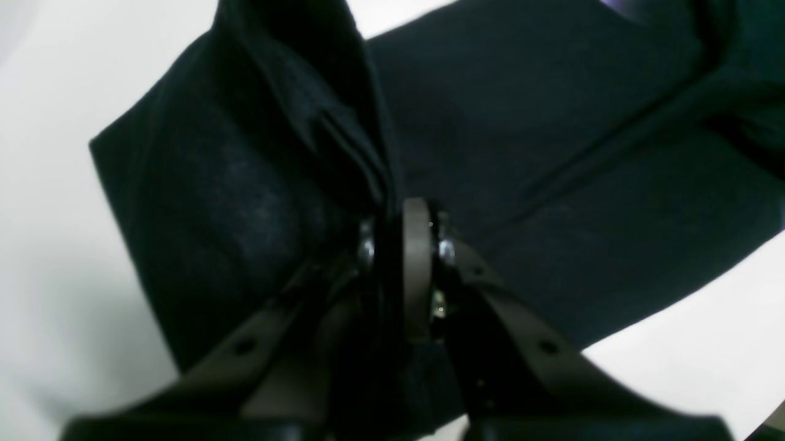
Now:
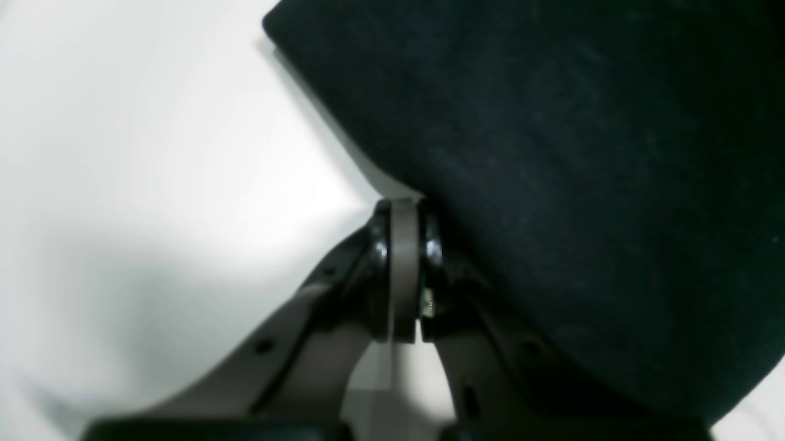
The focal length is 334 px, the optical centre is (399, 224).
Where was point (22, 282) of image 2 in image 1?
[28, 282]
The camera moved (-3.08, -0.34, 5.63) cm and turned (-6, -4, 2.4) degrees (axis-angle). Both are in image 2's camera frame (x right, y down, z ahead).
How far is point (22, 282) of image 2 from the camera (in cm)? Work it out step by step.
In image 1: (28, 282)
Lens distortion: too large to triangulate
Depth by eye ≈ 12.7 cm
